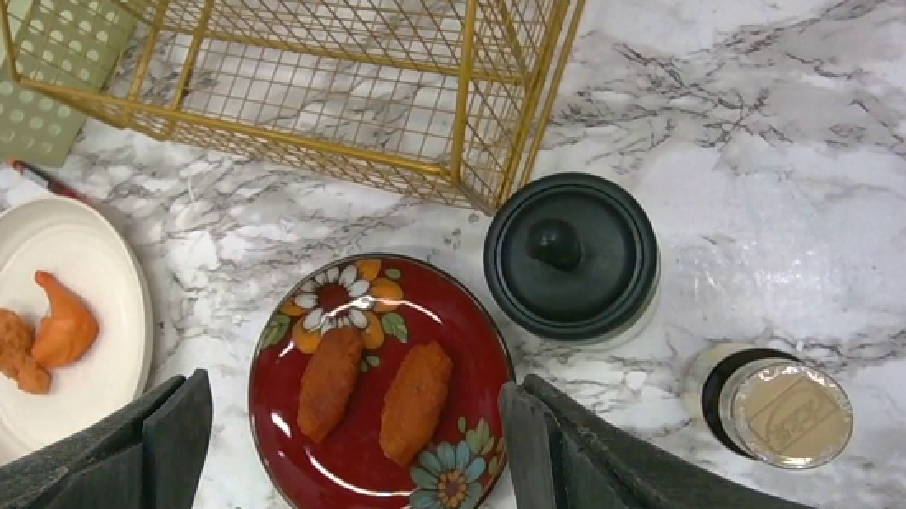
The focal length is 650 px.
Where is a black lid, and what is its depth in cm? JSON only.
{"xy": [570, 244], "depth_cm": 20.2}
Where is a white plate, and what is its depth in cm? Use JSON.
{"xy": [58, 236], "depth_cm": 47.3}
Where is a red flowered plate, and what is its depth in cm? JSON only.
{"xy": [340, 483], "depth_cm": 36.7}
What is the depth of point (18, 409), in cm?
48.4
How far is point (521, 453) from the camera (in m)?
0.132
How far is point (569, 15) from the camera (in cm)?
34.9
